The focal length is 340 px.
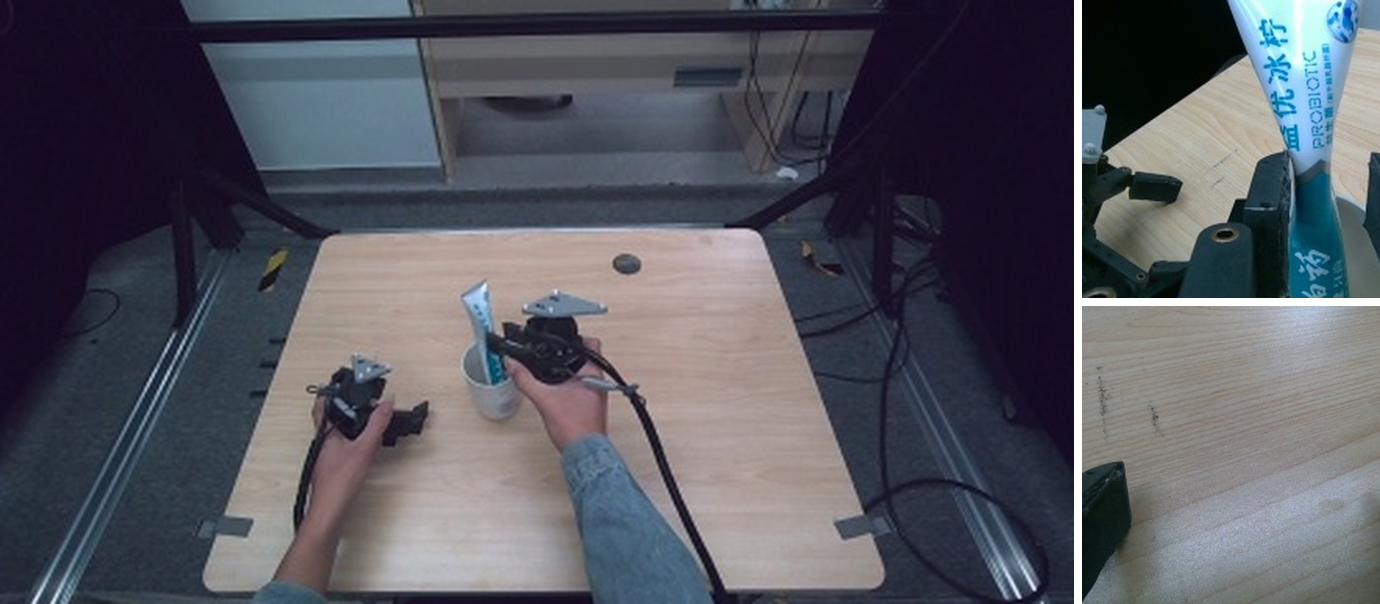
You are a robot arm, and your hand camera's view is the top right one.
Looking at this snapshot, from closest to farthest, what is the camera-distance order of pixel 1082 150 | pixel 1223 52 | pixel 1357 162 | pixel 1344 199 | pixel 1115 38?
pixel 1344 199, pixel 1082 150, pixel 1357 162, pixel 1115 38, pixel 1223 52

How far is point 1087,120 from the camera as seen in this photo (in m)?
0.224

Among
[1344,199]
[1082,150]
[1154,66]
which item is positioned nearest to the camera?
[1344,199]

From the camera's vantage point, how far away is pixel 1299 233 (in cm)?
9.1

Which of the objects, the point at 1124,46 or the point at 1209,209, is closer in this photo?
the point at 1209,209

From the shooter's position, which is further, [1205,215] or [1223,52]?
[1223,52]

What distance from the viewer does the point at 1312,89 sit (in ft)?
0.275

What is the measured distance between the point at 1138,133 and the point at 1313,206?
36.3 centimetres

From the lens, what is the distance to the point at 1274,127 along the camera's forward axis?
0.347m

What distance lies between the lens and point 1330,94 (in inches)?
3.31

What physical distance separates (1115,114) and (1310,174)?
139.9cm

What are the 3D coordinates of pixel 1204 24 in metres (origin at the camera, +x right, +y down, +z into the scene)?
(-0.101, -0.520, 1.478)

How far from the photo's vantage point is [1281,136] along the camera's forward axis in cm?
33.2

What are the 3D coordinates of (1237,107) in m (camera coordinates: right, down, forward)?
(0.009, -0.048, 0.400)

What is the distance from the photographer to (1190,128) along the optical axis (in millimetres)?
399

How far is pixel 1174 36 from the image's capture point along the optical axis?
1.421m

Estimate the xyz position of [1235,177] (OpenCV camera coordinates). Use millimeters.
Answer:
(6, 26, 313)

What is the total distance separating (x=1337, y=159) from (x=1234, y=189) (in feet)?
0.308

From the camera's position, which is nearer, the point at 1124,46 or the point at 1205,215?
the point at 1205,215

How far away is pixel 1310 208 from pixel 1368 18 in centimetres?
158.5

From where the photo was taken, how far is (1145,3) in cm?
130.1

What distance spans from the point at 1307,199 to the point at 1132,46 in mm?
1356

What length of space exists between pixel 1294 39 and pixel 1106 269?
18.5 cm
